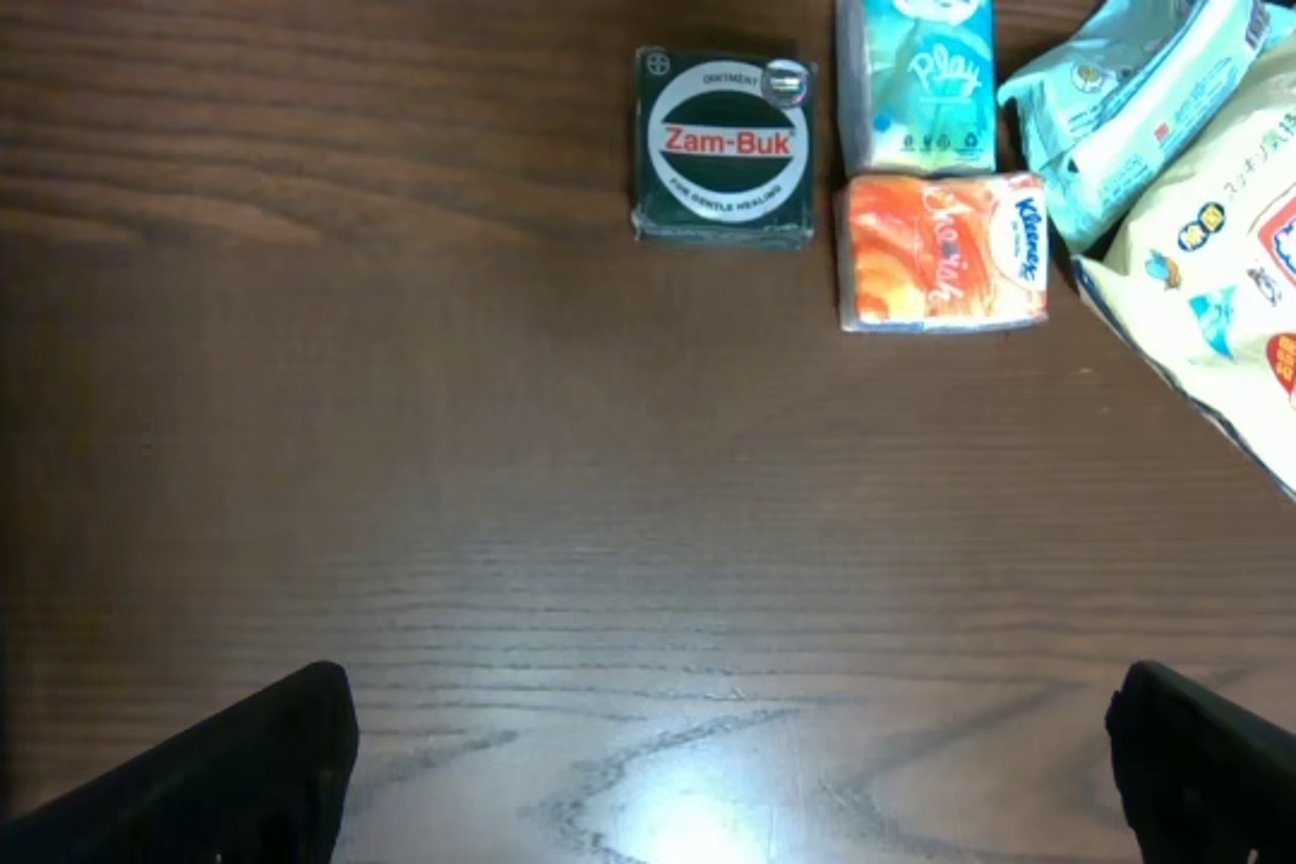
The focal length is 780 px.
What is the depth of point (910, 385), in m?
0.306
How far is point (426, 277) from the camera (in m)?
0.281
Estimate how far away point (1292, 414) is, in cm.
28.3
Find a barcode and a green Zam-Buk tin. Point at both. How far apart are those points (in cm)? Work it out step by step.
Barcode: at (1258, 39), depth: about 27.9 cm
Green Zam-Buk tin: at (726, 106), depth: about 26.9 cm
Offset across the image: about 19.5 cm
Depth offset = 27.9 - 26.9 = 1.0 cm
Total distance = sqrt(offset across the image^2 + depth offset^2) = sqrt(19.5^2 + 1.0^2) = 19.5 cm
